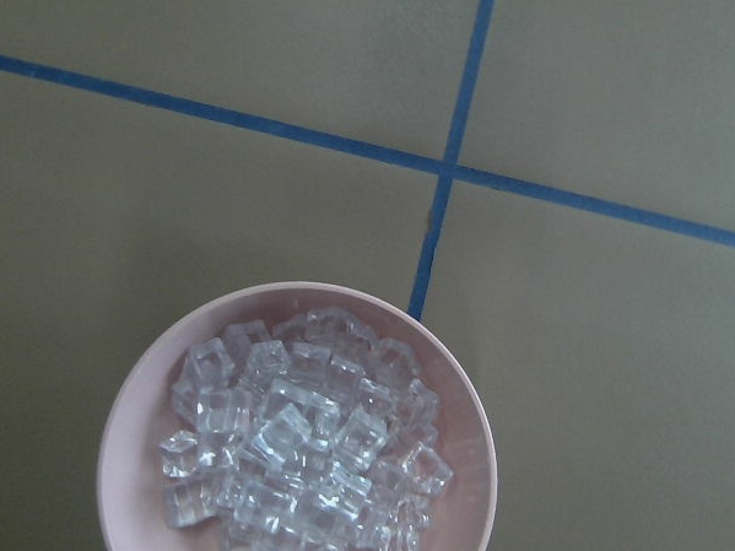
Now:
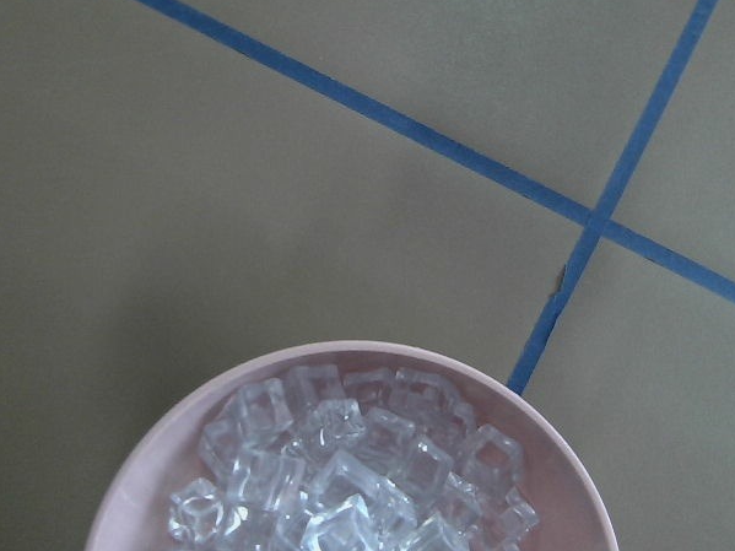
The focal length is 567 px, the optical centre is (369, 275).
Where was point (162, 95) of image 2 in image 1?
[88, 149]
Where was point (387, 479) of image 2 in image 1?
[314, 392]
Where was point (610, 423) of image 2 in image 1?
[494, 322]
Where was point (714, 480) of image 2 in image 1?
[586, 347]
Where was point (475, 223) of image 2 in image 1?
[354, 192]
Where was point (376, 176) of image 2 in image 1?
[268, 173]
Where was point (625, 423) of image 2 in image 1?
[506, 319]
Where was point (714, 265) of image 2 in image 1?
[546, 181]
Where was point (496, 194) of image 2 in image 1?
[364, 166]
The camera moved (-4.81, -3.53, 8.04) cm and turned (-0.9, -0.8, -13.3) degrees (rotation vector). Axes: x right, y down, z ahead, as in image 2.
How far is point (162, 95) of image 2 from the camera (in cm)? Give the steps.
Same point in image 1: (88, 149)
Lens distortion: small
Corrected for the turn = (88, 149) rotated by (0.9, 0.8, 13.3) degrees = (134, 80)
Shift in x = 134 - 162 = -28 px
Pixels from centre = 134 - 369 = -235 px
Depth = (focal length * move right - pixels from centre * move ahead) / shift = (567 * (-4.81) - (-235) * 8.04) / (-28) = (-2727.27 - (-1889.4)) / (-28) = -837.87 / (-28) = 29.9 cm
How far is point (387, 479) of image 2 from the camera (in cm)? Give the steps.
Same point in image 1: (314, 392)
Lens distortion: small
Corrected for the turn = (314, 392) rotated by (0.9, 0.8, 13.3) degrees = (298, 368)
Shift in y = 368 - 479 = -111 px
Pixels from centre = 368 - 275 = 93 px
Depth = (focal length * move down - pixels from centre * move ahead) / shift = (567 * (-3.53) - 93 * 8.04) / (-111) = (-2001.51 - 747.72) / (-111) = -2749.23 / (-111) = 24.8 cm
